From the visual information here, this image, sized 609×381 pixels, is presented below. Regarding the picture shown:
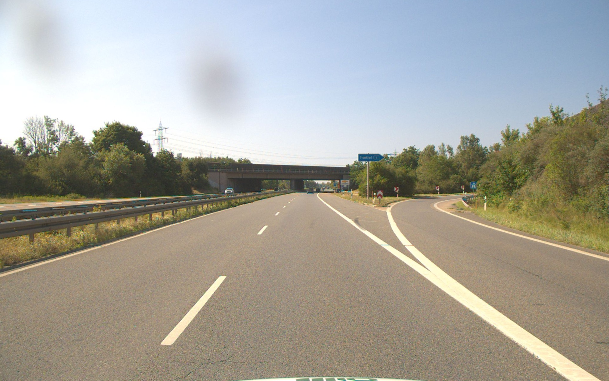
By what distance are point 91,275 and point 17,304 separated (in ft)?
7.09

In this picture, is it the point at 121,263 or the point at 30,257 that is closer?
the point at 121,263

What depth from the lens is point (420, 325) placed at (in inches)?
230

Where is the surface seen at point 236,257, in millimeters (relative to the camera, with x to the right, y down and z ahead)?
(-1578, 1459, 11126)

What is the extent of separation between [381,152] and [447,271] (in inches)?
2271

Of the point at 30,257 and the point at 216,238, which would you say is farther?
the point at 216,238

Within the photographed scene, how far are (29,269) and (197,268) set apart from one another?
9.95 ft

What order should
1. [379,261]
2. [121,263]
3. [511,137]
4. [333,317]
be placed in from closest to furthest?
[333,317]
[121,263]
[379,261]
[511,137]

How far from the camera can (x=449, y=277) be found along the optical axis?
9065 millimetres

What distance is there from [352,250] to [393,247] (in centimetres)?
138

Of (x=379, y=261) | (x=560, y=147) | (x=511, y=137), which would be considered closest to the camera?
(x=379, y=261)

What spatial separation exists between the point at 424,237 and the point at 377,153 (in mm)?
50772

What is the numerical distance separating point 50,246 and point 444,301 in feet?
31.1

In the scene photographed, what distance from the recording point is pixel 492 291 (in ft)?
25.5

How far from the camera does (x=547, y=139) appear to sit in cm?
3175

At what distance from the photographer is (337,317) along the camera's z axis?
20.6 feet

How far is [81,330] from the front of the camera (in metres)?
5.42

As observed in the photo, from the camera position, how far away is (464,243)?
1442cm

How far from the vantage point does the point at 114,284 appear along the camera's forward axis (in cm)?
794

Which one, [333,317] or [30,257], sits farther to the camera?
[30,257]

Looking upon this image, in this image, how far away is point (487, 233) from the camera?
18.4 meters

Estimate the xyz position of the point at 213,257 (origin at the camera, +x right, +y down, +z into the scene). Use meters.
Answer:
(-2.06, 1.45, 11.02)

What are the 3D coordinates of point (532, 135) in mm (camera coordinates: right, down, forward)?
(16314, -3652, 37490)
